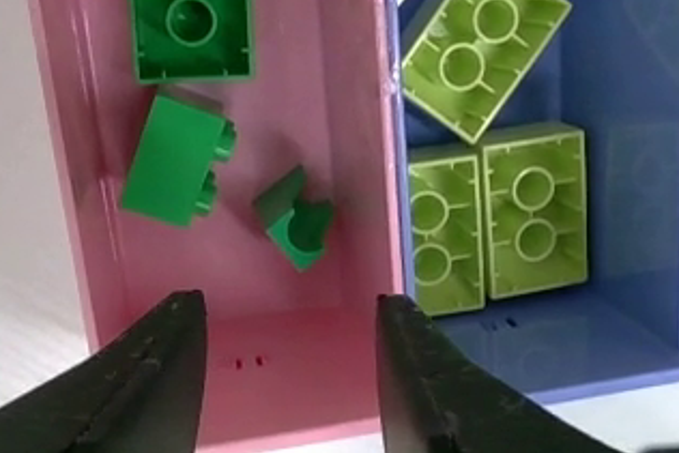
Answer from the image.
> Disregarding distance from the camera, which is smaller: the small dark green lego at 170,185 or the green brick at 490,16?
small dark green lego
> Hey, how would you shift the small dark green lego at 170,185 so it ends up where the green brick at 490,16 is? Use the camera's left/right, up/down and forward/back. (in centimetres) Count left and down and forward as positive.
[-8.7, -4.9, 1.8]
